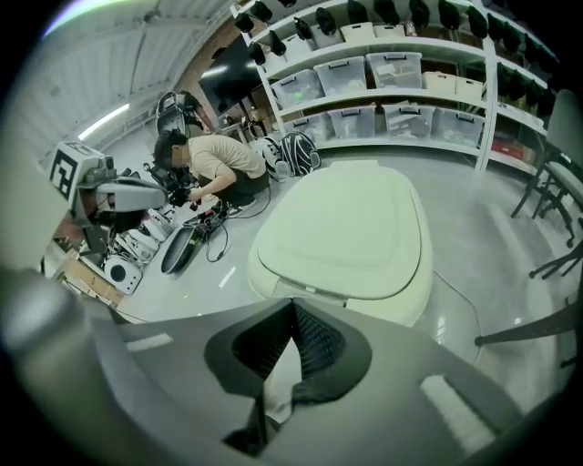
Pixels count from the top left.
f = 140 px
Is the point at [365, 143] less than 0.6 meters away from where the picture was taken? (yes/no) no
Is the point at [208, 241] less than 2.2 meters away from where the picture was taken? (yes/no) yes
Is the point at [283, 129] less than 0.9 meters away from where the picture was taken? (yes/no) no
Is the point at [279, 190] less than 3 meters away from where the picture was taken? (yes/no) yes
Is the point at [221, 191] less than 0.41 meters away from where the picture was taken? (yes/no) no
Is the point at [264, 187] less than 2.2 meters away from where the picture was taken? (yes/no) yes
